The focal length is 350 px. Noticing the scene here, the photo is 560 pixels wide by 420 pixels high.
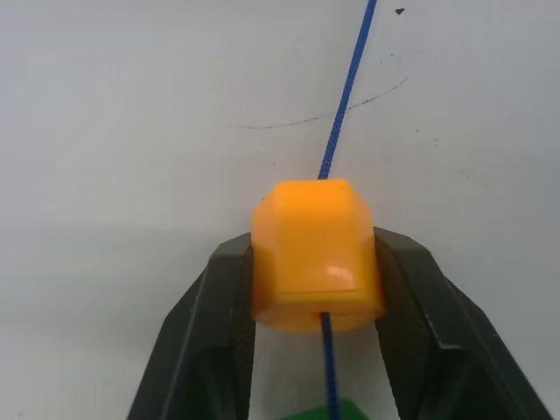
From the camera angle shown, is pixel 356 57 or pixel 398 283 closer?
pixel 398 283

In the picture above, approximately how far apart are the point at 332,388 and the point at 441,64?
0.327 feet

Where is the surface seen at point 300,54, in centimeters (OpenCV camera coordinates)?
(0.7, -5.1, 11.3)

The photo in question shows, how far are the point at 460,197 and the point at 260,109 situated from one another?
0.222ft

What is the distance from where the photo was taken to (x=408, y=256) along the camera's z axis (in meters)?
0.07

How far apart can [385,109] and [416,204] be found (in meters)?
0.03

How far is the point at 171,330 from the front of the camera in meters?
0.06

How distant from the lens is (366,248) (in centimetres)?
7.9

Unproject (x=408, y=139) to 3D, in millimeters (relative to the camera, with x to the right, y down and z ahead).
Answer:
(39, -21, 104)

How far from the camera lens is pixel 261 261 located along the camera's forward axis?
8.1 centimetres

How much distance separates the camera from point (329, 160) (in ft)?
0.35

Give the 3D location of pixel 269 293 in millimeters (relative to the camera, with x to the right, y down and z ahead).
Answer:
(-2, 18, 74)

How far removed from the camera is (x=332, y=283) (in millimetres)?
71

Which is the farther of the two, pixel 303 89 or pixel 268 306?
pixel 303 89

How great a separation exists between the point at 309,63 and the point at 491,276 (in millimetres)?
85

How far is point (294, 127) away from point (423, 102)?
41mm

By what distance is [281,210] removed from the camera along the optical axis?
0.08 metres

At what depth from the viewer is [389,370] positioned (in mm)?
78

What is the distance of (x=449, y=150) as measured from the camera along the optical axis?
0.10 m
